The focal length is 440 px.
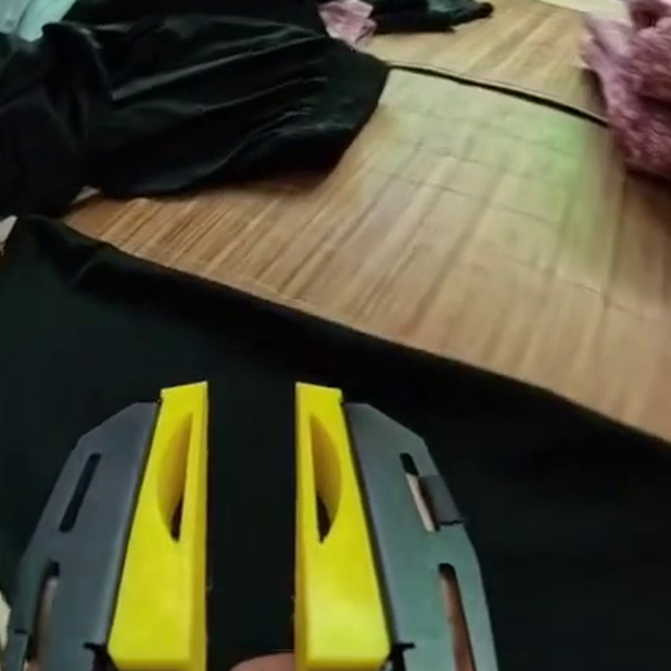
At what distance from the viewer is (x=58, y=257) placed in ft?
1.036

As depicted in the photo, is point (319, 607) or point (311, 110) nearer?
point (319, 607)

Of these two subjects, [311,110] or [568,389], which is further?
[311,110]

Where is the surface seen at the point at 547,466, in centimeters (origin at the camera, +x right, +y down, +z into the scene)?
(10.3, 5.7, 19.2)

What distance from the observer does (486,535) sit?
0.583 ft

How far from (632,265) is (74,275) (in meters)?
0.417

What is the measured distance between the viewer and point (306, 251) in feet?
1.001

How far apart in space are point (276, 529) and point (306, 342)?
0.101m

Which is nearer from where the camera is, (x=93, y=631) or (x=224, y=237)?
(x=93, y=631)

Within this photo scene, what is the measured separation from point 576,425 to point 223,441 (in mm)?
175

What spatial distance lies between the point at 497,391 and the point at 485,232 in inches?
5.43

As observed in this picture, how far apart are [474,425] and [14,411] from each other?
27.7 cm

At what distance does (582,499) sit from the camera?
183mm

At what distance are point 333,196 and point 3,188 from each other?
0.331m

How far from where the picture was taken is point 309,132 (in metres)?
0.340

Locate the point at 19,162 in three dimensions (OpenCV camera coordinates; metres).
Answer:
(-0.300, -0.187, 0.347)

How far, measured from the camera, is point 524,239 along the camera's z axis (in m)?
0.299

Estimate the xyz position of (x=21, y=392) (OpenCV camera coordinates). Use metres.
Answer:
(-0.208, 0.033, 0.241)

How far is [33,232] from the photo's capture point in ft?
1.095

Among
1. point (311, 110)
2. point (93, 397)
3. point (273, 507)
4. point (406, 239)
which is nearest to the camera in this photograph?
point (273, 507)

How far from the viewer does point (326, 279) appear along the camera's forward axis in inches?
11.29

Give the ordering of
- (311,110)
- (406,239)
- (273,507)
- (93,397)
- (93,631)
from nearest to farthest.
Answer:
1. (93,631)
2. (273,507)
3. (93,397)
4. (406,239)
5. (311,110)

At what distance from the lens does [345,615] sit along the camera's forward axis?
0.060 meters
